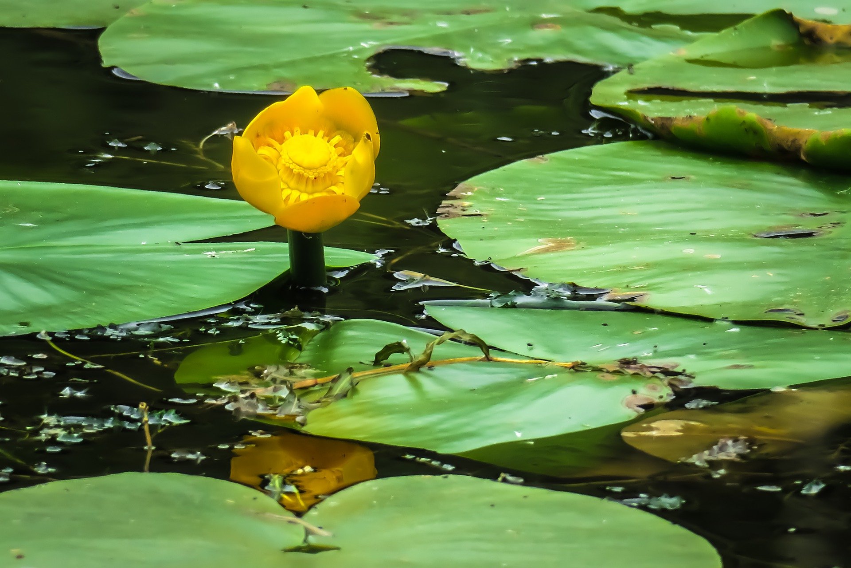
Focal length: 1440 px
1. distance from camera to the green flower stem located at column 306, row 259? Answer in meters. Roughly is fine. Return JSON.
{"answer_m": 0.53}
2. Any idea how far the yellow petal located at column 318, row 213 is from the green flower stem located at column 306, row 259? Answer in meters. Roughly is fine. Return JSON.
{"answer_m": 0.04}
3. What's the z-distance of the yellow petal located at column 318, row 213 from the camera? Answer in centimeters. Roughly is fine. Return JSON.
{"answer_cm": 49}
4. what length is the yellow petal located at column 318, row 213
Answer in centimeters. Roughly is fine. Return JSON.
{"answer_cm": 3}
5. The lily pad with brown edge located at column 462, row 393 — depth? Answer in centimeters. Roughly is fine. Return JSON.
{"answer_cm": 46}
